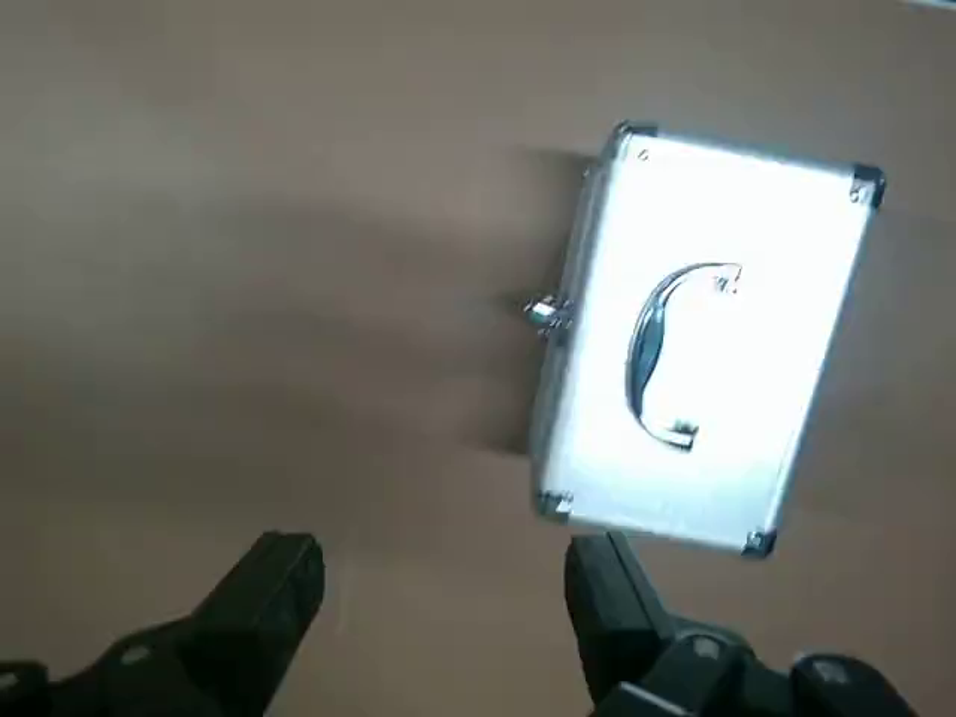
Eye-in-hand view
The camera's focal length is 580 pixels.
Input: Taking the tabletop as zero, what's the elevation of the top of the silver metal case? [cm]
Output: 13.5 cm
